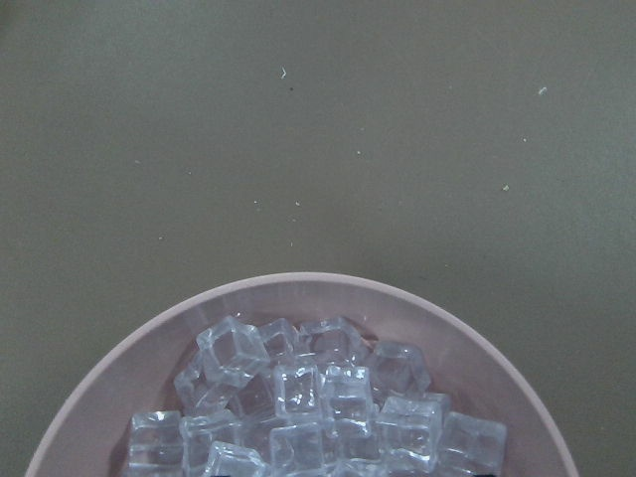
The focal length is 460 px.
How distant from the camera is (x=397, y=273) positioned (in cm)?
27.2

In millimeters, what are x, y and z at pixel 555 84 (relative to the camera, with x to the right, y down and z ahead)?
(153, -101, 298)

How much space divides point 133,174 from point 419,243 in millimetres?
175

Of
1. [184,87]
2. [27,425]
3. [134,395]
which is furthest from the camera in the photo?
[184,87]

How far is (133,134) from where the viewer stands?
28.0cm

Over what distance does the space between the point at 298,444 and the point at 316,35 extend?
0.24 metres

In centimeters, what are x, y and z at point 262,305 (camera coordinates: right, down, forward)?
(-2.3, 2.7, 19.3)

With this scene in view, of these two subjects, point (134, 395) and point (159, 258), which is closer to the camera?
point (134, 395)

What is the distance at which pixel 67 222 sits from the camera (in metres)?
0.27

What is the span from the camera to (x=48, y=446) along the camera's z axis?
0.513 feet

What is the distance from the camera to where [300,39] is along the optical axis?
0.971 ft

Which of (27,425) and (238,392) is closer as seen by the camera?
(238,392)

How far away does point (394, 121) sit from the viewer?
28.8 centimetres

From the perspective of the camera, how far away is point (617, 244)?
28.0 centimetres

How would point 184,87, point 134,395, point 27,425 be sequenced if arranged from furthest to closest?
point 184,87 → point 27,425 → point 134,395

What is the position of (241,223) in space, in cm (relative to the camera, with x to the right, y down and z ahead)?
(-4.5, -1.1, 27.3)

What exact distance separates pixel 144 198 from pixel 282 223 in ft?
0.27

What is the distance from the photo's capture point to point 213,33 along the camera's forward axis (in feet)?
0.96

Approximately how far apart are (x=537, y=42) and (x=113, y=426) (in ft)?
1.07

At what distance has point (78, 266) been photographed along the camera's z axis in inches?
10.40

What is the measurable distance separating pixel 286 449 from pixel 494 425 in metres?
0.09

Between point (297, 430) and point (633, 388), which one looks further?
point (633, 388)

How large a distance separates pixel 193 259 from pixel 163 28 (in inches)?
5.93
